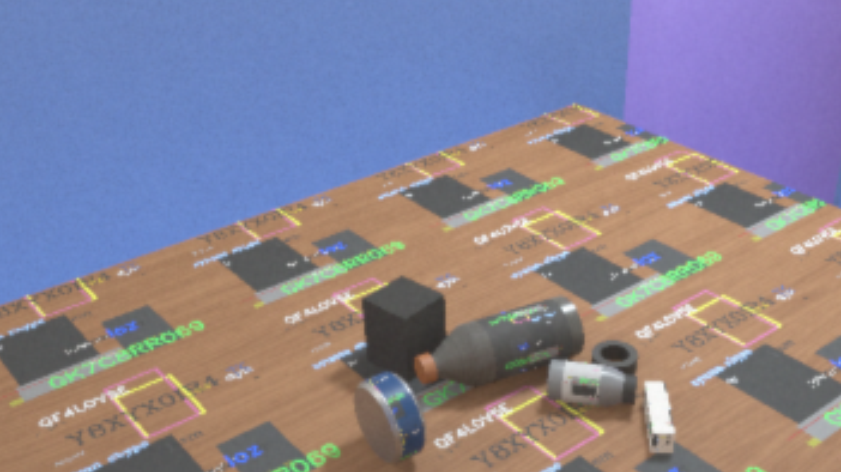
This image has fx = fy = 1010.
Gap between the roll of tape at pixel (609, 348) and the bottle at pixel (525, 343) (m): 0.01 metres
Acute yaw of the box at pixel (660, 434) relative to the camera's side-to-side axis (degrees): 85 degrees
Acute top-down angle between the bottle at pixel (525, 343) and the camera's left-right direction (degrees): 24 degrees
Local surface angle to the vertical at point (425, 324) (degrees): 1 degree
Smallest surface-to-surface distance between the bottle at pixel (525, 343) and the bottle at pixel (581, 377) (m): 0.01 metres
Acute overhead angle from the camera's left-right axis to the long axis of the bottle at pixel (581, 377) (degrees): 16 degrees
